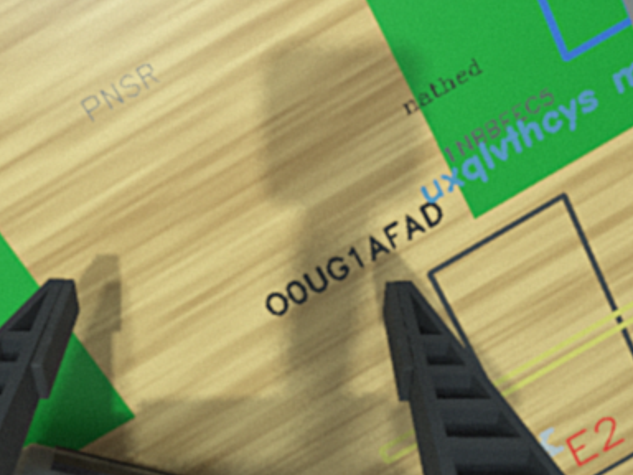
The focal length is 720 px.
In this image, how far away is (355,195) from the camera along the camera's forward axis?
8.57 inches

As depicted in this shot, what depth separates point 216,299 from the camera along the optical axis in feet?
0.720

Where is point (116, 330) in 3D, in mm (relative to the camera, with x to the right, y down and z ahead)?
(-61, 28, 216)

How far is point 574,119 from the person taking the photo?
8.83 inches

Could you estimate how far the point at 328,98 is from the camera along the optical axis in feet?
0.678

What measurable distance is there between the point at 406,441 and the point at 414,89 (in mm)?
118

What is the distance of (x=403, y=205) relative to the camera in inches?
8.73

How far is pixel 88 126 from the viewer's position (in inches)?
7.70

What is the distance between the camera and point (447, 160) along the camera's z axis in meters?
0.220

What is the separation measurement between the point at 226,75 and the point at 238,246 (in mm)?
51

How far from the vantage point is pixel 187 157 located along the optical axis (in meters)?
0.204

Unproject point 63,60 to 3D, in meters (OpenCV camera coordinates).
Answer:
(-0.069, -0.048, 0.189)

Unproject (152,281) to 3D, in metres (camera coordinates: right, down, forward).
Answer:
(-0.049, 0.013, 0.214)

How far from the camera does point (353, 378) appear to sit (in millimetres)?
237
